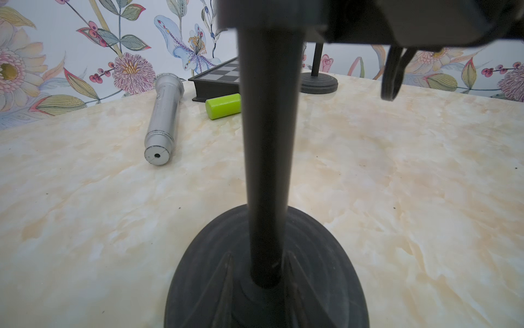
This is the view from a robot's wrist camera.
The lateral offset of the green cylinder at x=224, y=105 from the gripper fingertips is 5.7 cm to the left.
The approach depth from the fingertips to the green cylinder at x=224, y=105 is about 24.4 cm.
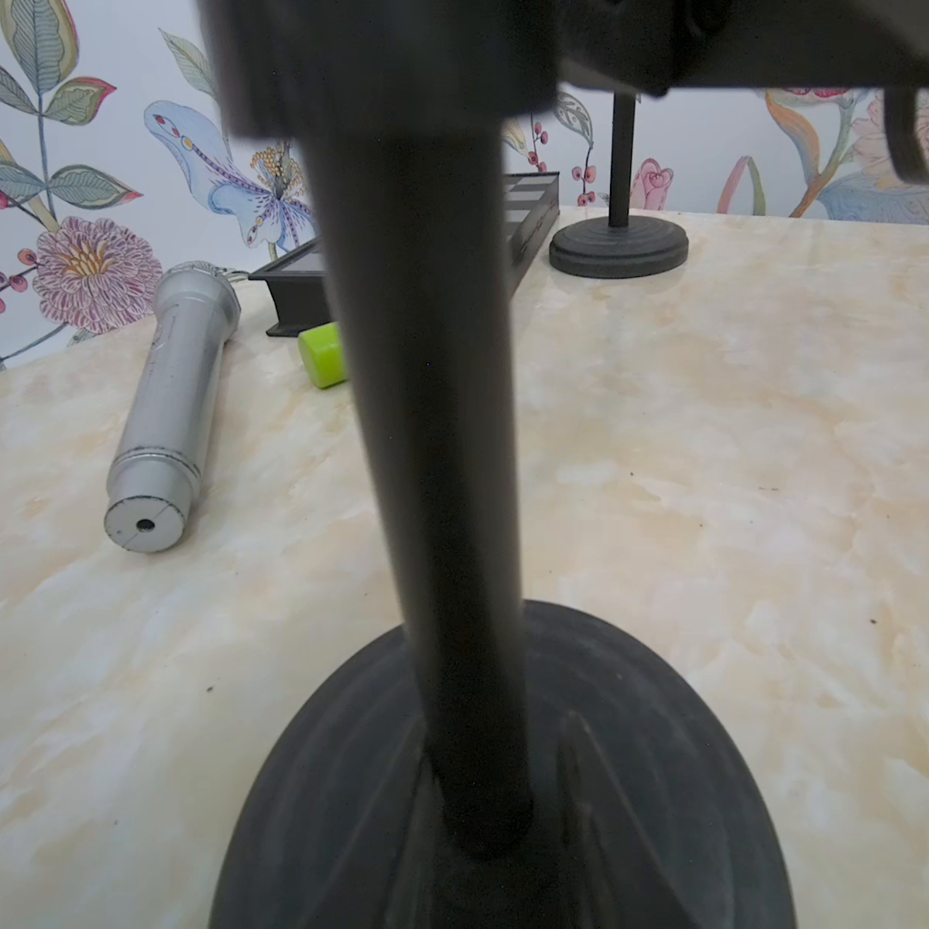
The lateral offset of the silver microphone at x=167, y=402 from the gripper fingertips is 15.0 cm to the left.
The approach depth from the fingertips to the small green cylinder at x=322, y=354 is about 21.3 cm.
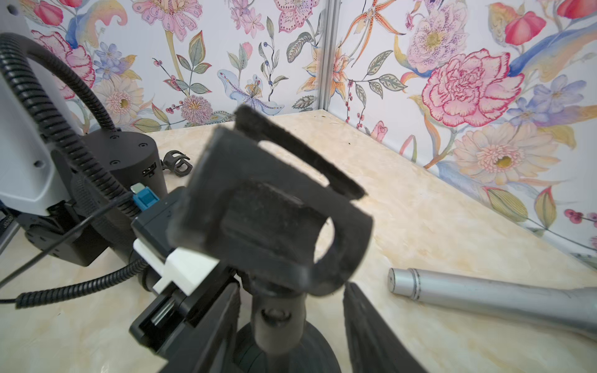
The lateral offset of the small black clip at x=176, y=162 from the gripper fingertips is 24.1 cm to the left.
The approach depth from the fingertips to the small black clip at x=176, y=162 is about 33.5 cm.
